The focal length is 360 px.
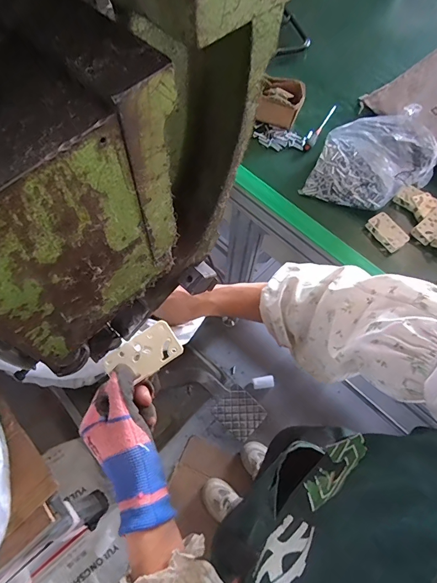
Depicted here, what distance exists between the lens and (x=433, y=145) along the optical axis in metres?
0.686

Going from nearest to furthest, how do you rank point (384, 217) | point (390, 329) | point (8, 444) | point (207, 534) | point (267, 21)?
point (267, 21)
point (390, 329)
point (8, 444)
point (384, 217)
point (207, 534)

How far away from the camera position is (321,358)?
0.396 m

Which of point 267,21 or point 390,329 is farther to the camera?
point 390,329

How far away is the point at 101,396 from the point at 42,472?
239mm

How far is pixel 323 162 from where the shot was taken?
782 mm

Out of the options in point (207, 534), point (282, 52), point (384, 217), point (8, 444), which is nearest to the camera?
point (8, 444)

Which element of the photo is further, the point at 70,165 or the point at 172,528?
the point at 172,528

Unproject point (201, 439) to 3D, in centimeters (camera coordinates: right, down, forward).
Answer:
(-6.4, 54.8, 132.7)

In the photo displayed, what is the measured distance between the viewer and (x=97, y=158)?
12.6 cm

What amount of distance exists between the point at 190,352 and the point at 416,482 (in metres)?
1.141

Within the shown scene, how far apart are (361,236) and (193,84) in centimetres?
67.3

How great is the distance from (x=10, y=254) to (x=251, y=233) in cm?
78.8

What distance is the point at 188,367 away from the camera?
129.2 cm

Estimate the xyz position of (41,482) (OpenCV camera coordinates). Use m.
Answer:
(-0.246, 0.265, 0.497)

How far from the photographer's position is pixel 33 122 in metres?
0.115

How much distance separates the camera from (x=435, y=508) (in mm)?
195

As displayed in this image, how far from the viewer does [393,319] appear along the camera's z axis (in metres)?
0.308

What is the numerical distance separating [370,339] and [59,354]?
24.7 cm

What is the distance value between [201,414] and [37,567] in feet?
2.124

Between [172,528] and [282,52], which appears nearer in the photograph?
[172,528]

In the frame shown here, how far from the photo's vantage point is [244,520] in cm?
55.6

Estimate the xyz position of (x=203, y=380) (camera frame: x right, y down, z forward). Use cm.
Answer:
(-5.2, 30.6, 123.2)
